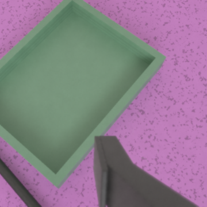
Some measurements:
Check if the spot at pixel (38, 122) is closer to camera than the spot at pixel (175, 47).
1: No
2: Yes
2
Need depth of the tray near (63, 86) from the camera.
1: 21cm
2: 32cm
1
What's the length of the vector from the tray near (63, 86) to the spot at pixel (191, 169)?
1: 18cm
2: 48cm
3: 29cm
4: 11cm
4
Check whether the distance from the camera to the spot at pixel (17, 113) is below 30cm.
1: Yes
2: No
1
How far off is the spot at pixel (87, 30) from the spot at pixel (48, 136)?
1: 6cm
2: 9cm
2
